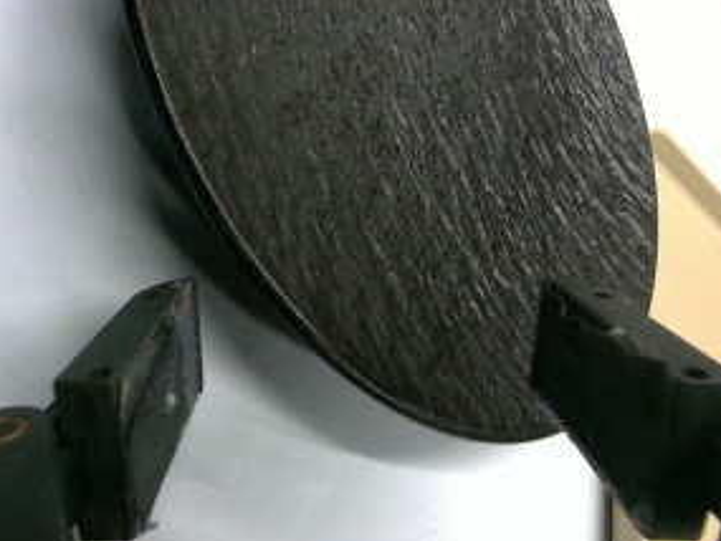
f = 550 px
<question>Quick one: depth of the point at (49, 94)? No need to be exact.</question>
<answer>9 centimeters</answer>
<question>How much distance lies between the point at (580, 537) and the point at (49, 94), point to point? No need to be exact.</question>
<answer>20 centimeters</answer>
<question>How far from the camera would you say the point at (580, 537) is? No need to be exact.</question>
<answer>19 centimeters</answer>
<question>At what distance from the camera does the point at (211, 511) appear? No need to be exact.</question>
<answer>10 centimeters</answer>
<question>Is the point at (31, 54) more than 20 centimeters from where the picture was taken?</question>
<answer>nope</answer>
<question>Estimate the real-world distance between the point at (31, 54) and the point at (203, 398). No need to be exact.</question>
<answer>7 centimeters</answer>
<question>Camera distance of the point at (203, 398)? No need to be exact.</question>
<answer>10 centimeters</answer>
<question>Who's farther from the camera here, the point at (104, 329) or the point at (451, 491)?</question>
<answer>the point at (451, 491)</answer>
